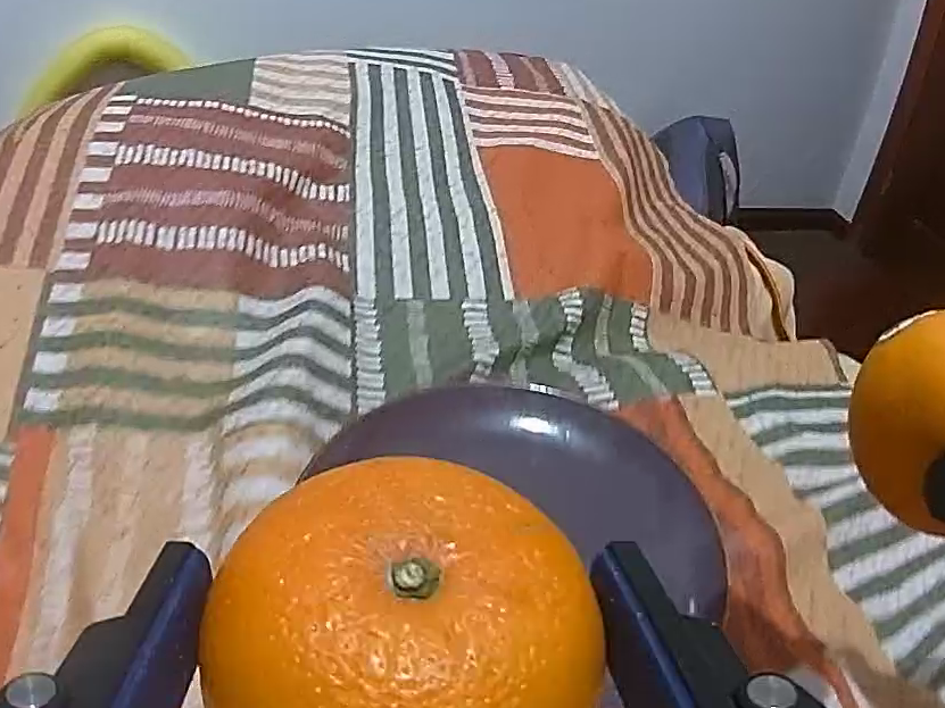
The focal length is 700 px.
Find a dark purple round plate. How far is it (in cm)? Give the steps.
Position in the image: (595, 473)
Edge pixels: (371, 412), (719, 538)
Apparent size = sqrt((719 - 371)^2 + (538 - 412)^2) = 370 px
Physical size ≈ 17.7 cm
Depth = focal length * physical size / apparent size = 700 * 17.7 / 370 = 33.5 cm
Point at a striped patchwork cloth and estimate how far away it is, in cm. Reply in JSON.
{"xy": [133, 309], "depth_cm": 38.3}
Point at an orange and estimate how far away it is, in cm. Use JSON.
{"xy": [399, 626], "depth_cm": 8.6}
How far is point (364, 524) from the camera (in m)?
0.098
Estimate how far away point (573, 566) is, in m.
0.104
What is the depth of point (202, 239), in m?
0.423
